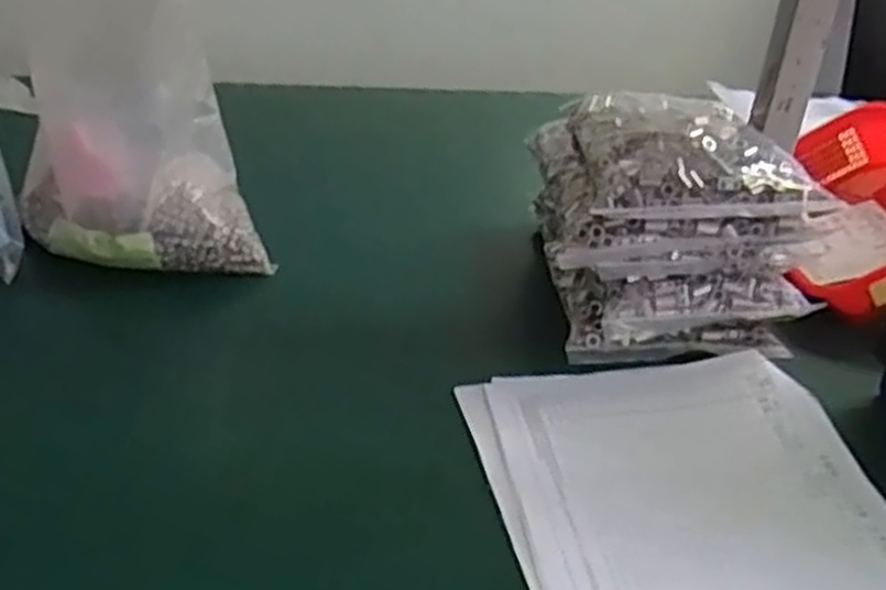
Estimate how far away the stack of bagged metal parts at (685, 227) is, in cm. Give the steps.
Opposite edges: (534, 207), (844, 207)
True span ≈ 23.7 cm
Span in the image = 844 - 534 = 310 px
Focal length ≈ 870 px
Depth = focal length × true span / span in the image = 870 × 23.7 / 310 = 66.5 cm
